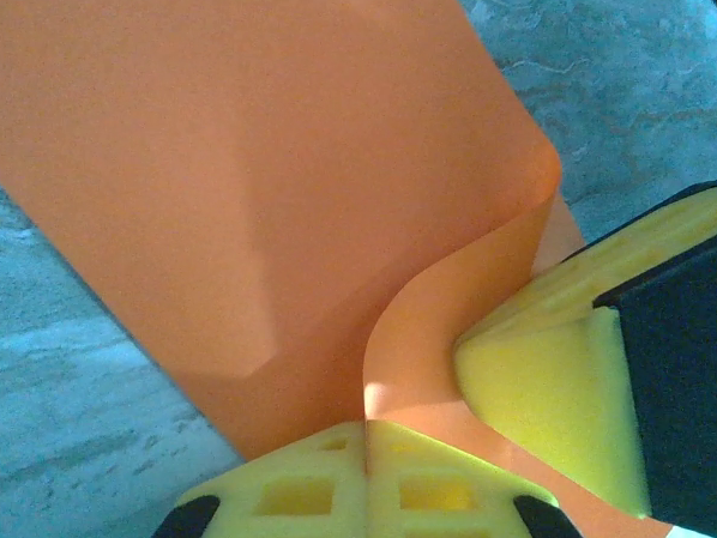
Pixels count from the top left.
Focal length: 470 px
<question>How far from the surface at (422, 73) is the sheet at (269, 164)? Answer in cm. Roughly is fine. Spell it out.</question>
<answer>Four centimetres.</answer>
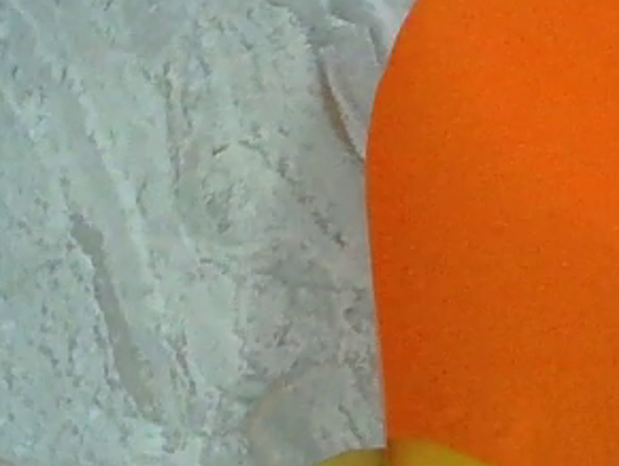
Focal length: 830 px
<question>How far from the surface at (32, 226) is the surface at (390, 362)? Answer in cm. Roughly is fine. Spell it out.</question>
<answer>Eight centimetres.</answer>
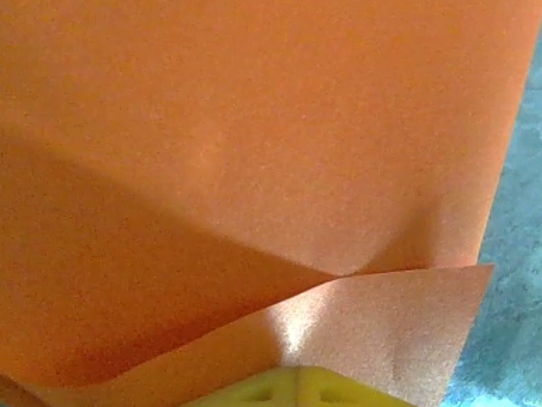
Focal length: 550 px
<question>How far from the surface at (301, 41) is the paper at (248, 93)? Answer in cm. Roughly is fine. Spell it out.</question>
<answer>One centimetre.</answer>
